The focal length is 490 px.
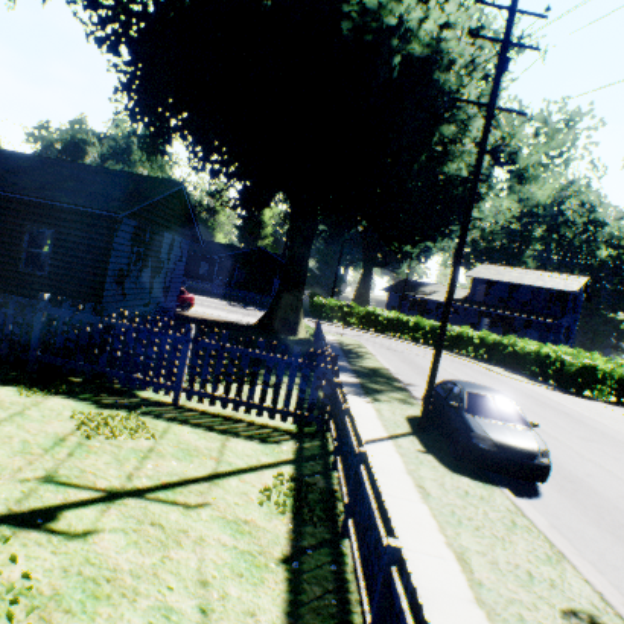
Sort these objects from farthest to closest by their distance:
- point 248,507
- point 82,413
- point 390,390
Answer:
point 390,390 → point 82,413 → point 248,507

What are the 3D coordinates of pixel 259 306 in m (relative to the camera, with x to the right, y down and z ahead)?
(-5.90, -0.61, 52.17)

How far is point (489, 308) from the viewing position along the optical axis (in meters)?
55.4

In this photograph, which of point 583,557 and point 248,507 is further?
point 583,557

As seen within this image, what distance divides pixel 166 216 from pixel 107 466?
15.4 m

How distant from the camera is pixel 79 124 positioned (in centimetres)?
6653

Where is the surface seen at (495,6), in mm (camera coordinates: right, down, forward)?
(4715, -8010, 13194)

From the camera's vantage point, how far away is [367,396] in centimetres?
1691

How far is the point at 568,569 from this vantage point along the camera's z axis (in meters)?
7.71

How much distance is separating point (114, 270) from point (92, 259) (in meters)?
0.88

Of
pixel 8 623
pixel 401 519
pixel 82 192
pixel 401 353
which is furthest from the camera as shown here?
pixel 401 353

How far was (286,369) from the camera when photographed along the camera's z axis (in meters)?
19.3

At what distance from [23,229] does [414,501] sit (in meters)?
14.8

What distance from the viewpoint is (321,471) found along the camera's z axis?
374 inches

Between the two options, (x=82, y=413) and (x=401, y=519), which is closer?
(x=401, y=519)

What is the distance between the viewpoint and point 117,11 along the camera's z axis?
17858mm

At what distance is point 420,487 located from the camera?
958cm

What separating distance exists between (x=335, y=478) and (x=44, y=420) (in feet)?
18.1

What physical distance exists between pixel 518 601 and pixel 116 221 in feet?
47.7

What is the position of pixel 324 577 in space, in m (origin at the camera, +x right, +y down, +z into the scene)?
(0.12, 3.22, 6.07)

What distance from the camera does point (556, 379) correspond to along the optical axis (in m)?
34.5

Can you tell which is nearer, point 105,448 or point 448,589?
point 448,589

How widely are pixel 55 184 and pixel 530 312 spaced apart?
5106 centimetres
